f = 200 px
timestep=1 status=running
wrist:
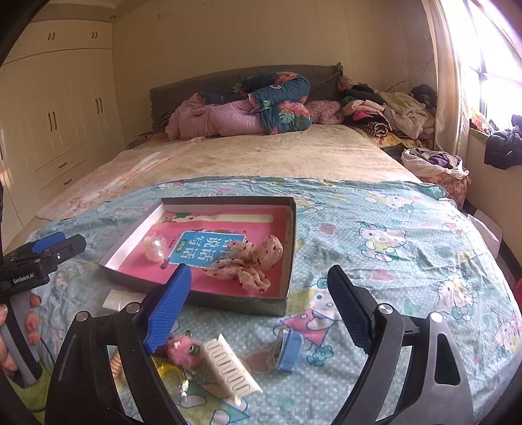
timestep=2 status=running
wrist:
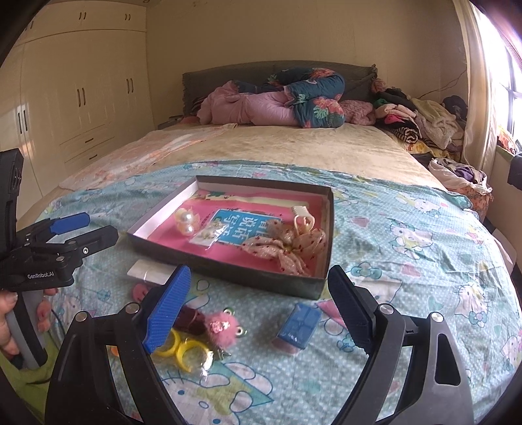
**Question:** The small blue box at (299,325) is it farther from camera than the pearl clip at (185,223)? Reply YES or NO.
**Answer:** NO

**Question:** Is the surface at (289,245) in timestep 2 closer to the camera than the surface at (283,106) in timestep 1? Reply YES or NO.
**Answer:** YES

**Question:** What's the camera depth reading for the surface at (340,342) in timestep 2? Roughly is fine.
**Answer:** 164 millimeters

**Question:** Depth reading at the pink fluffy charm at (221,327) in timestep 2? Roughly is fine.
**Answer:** 166 millimeters

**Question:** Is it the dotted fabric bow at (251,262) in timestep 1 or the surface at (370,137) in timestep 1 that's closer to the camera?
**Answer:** The dotted fabric bow at (251,262) in timestep 1

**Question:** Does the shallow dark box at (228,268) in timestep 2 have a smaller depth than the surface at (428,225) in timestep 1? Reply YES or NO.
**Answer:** YES

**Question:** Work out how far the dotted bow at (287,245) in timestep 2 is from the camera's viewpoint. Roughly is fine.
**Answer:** 263 millimeters

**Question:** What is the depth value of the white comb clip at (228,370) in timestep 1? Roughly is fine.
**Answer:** 138 millimeters

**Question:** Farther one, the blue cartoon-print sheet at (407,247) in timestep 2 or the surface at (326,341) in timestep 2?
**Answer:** The blue cartoon-print sheet at (407,247) in timestep 2

